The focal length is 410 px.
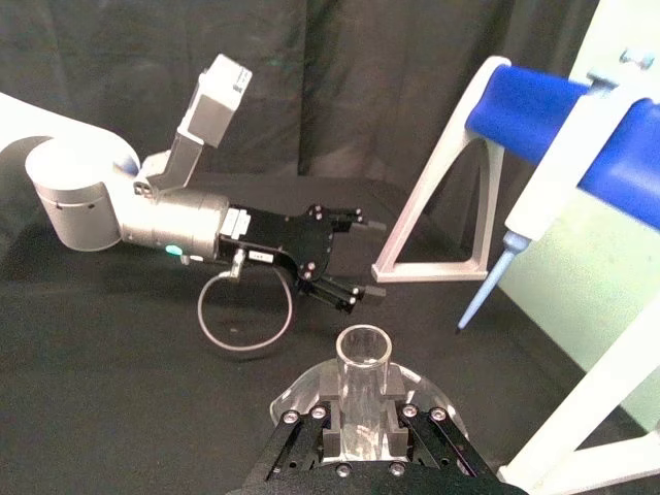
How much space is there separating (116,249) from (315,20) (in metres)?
0.485

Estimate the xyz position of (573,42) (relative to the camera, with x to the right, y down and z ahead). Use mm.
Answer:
(431, -363, 710)

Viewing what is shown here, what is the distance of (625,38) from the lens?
66.2 cm

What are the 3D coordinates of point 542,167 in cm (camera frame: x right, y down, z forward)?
(15.6, -5.9, 29.5)

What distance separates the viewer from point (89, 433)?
0.299 metres

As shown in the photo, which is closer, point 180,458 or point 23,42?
point 180,458

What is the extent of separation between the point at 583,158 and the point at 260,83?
54.9 cm

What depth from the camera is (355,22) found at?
690 mm

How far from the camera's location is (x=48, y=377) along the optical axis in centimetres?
33.4

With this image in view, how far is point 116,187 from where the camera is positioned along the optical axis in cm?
32.1

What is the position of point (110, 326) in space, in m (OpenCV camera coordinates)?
(-0.212, 0.076, 0.392)

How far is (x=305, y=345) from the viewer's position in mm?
409

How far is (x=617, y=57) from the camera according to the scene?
67.7cm

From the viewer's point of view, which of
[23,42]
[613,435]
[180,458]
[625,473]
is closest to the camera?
[180,458]

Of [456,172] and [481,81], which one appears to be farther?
[456,172]

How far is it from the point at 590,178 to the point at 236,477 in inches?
13.16

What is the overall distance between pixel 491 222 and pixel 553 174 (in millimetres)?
237

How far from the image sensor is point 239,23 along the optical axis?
63.6cm

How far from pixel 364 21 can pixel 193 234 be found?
0.547 metres

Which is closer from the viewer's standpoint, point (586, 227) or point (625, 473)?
point (625, 473)

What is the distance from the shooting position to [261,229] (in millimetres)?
357

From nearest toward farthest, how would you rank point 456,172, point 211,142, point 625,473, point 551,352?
point 211,142, point 625,473, point 551,352, point 456,172

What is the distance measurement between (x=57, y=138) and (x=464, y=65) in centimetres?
68.2
